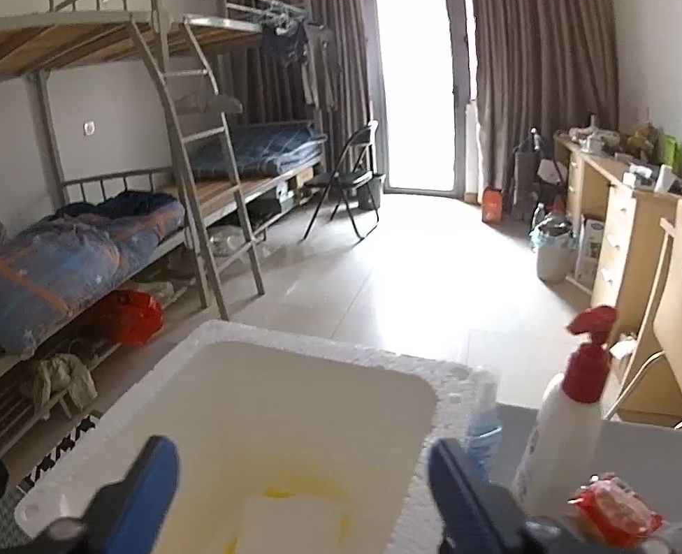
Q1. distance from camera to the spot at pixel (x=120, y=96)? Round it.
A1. It's about 253 cm away.

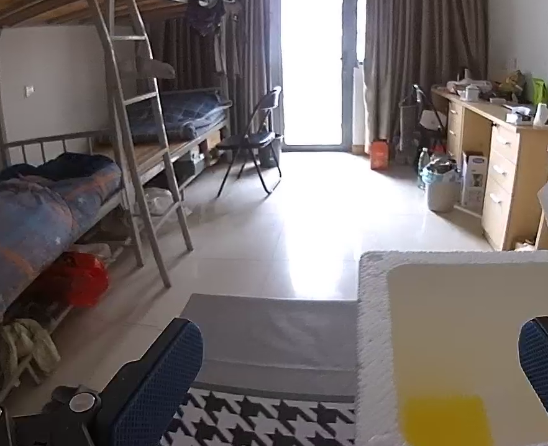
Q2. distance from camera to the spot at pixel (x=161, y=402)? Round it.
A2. It's about 9 cm away.

